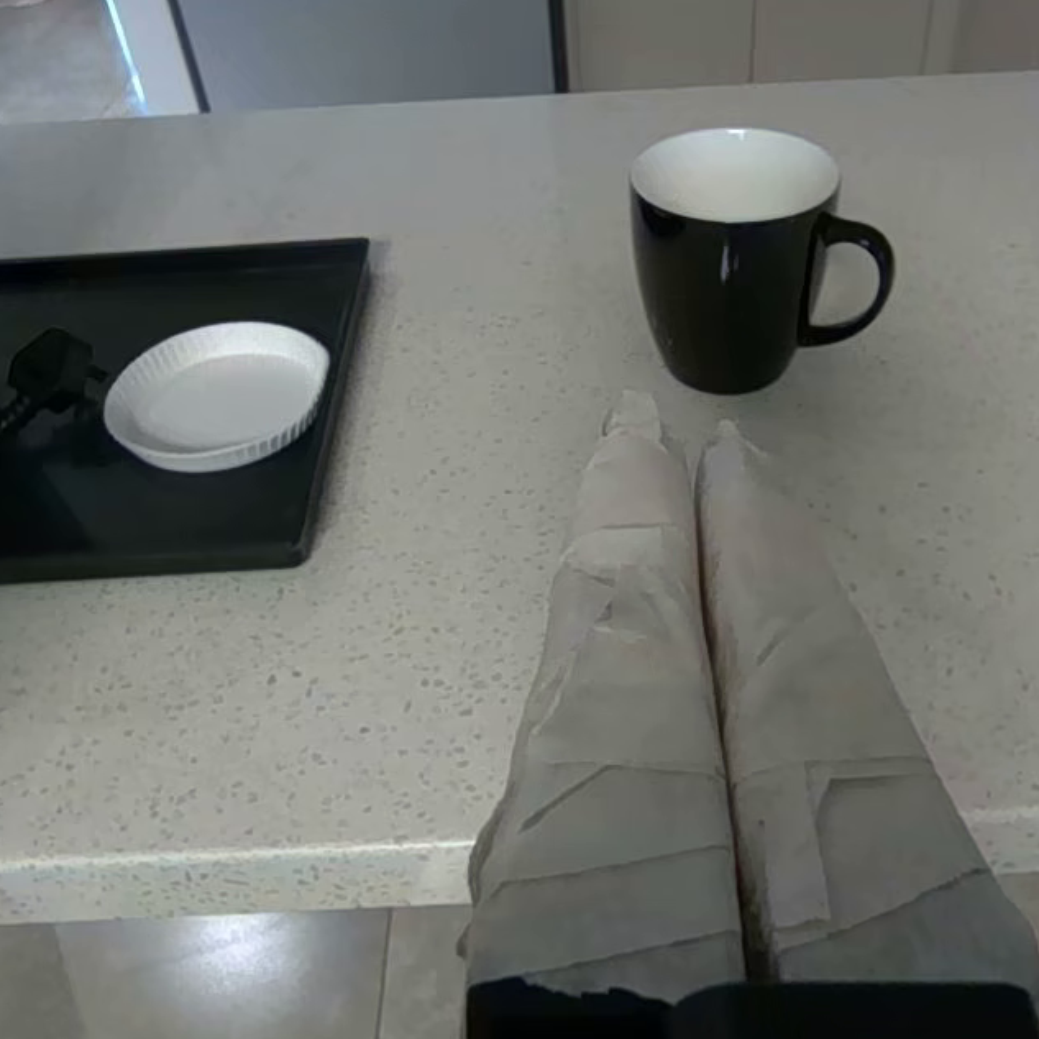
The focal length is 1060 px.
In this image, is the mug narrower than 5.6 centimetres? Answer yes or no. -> No
